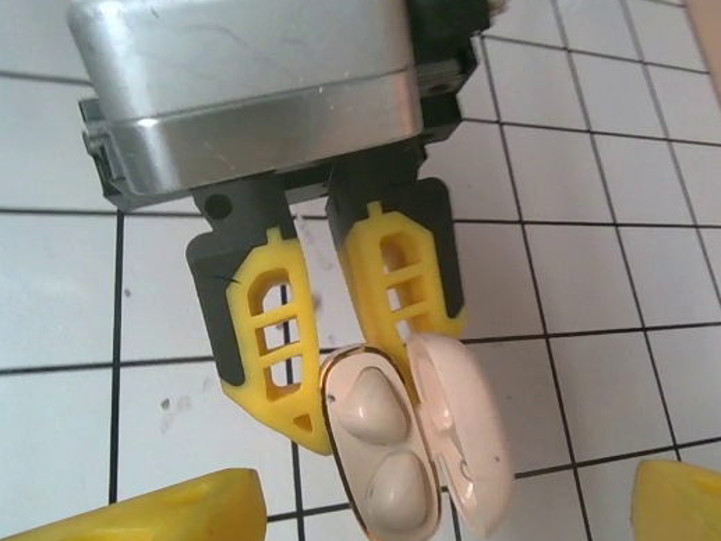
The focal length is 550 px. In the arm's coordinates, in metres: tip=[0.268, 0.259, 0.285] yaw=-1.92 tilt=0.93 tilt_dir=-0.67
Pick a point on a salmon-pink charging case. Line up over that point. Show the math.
Salmon-pink charging case: at (392, 442)
Where the gripper would land: (374, 501)
Gap right in the image ≈ 0.004 m
Gap up in the image ≈ 0.013 m
Image right, in the arm's axes = (cos(yaw), sin(yaw)) = (cos(-1.92), sin(-1.92)) = (-0.342, -0.940)
Image up, in the arm's axes = (-sin(yaw), cos(yaw)) = (0.940, -0.342)
Move = gap right × image right + gap up × image up = 0.004 × (-0.342, -0.940) + 0.013 × (0.940, -0.342) = (0.011, -0.008) m
Goal = tip + move = (0.268, 0.259) + (0.011, -0.008) = (0.279, 0.251) m
Distance to move = √(0.011² + (-0.008)²) = 0.014 m
Lined up already (within 0.02 m)? 0.014 < 0.02, so yes
